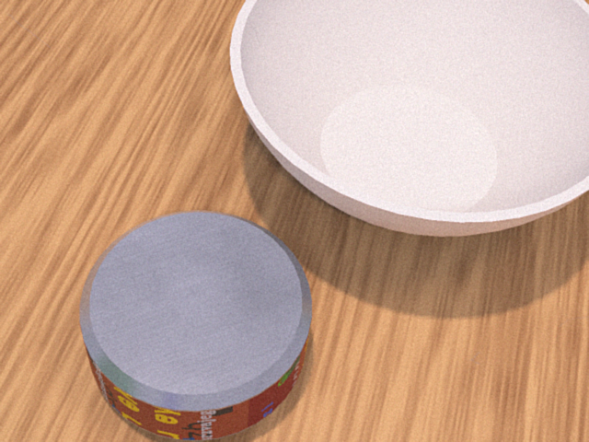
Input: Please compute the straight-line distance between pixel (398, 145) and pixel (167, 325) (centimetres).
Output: 15.4
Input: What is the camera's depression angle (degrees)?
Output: 54
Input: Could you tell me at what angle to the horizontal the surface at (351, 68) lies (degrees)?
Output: 48
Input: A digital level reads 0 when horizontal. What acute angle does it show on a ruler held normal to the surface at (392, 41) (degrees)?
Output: 41
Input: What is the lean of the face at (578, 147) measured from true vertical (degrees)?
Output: 33
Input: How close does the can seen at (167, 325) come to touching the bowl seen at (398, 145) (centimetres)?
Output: 2.3
